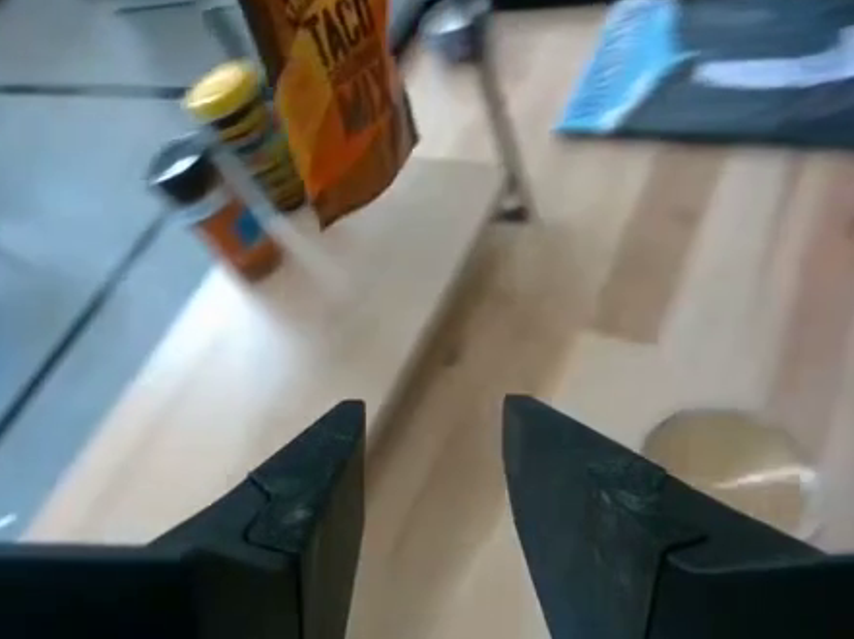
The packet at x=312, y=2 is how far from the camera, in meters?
0.231 meters

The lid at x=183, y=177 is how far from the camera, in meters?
0.382 meters

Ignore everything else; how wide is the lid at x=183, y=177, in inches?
1.5 inches

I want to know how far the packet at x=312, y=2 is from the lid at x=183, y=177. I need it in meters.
0.181 meters

